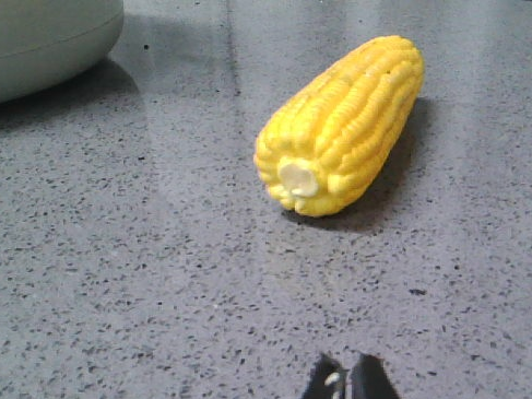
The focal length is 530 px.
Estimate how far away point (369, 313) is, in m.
0.191
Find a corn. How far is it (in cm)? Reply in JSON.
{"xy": [340, 122], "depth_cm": 21.6}
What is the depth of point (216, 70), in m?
0.387
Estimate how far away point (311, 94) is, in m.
0.228
